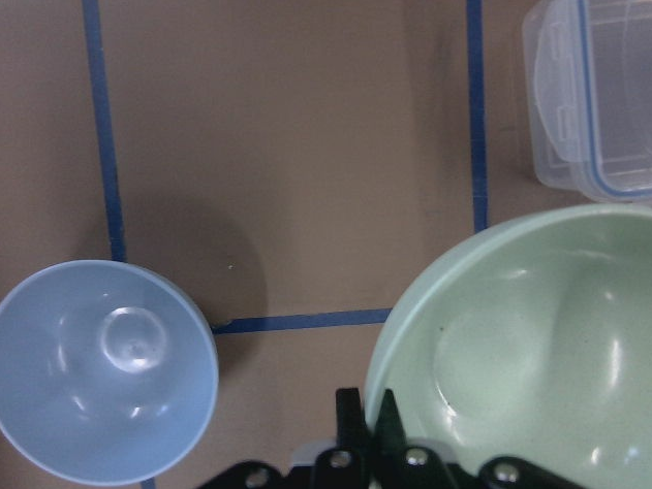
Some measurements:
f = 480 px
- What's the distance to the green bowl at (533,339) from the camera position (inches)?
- ~7.4 in
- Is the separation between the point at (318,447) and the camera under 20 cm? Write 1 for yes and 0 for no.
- 1
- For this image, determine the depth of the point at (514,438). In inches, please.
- ~7.5 in
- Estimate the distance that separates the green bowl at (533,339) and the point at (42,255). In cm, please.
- ~31.0 cm
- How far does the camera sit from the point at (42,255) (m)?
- ~0.328 m
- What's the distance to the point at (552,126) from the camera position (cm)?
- ~25.8 cm
